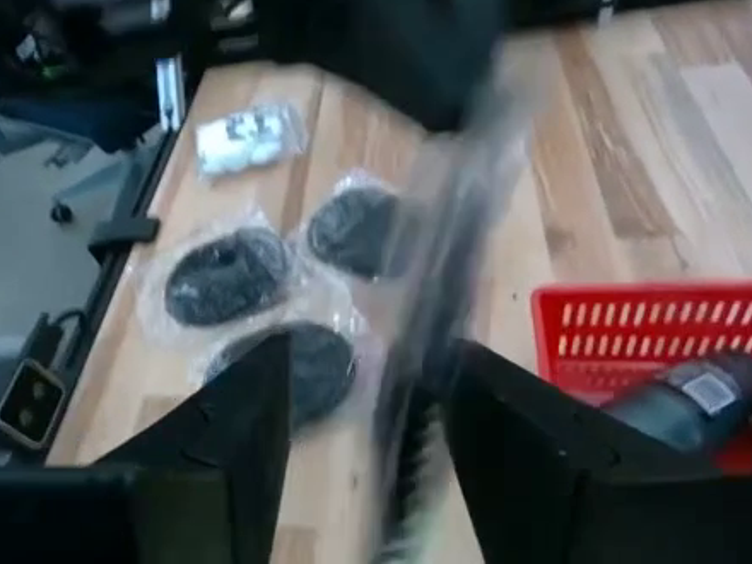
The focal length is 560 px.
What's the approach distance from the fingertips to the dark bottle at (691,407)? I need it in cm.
11.7 cm along the approach axis.
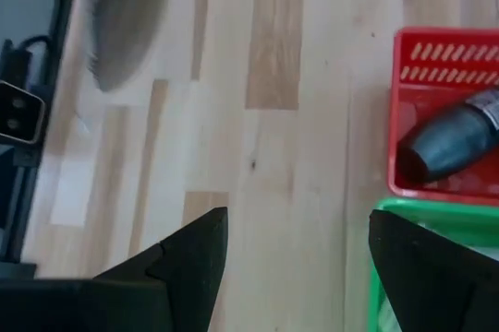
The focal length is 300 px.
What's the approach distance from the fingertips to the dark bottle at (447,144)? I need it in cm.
9.2 cm along the approach axis.
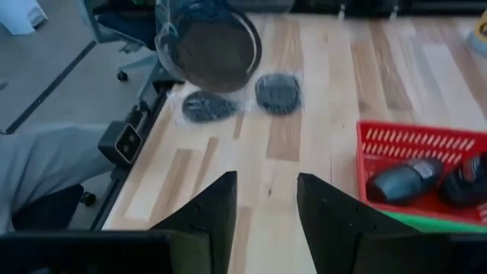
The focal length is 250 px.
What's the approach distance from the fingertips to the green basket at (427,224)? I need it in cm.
9.0 cm along the approach axis.
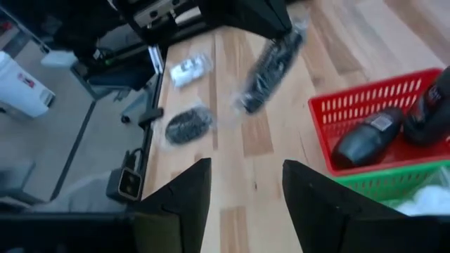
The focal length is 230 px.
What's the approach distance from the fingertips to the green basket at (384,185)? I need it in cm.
10.6 cm along the approach axis.
